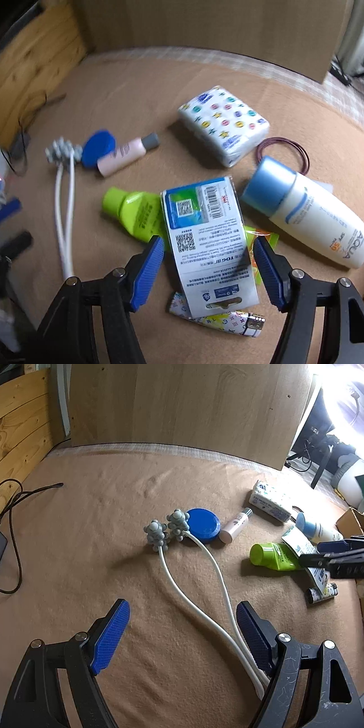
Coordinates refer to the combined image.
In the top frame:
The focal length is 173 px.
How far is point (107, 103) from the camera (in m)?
0.213
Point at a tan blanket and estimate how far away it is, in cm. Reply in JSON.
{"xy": [151, 92], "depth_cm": 20.6}
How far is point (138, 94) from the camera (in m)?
0.209
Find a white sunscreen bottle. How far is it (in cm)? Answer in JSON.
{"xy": [313, 218], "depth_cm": 11.5}
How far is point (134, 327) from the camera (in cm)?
13.1
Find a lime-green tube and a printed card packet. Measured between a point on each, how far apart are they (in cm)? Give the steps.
Lime-green tube: pixel (134, 210), depth: about 14.3 cm
Printed card packet: pixel (204, 232), depth: about 12.8 cm
Gap in the image plane: about 6.4 cm
Depth gap = 14.3 - 12.8 = 1.5 cm
Straight-line distance = sqrt(gap in the image plane^2 + depth gap^2) = sqrt(6.4^2 + 1.5^2) = 6.6 cm
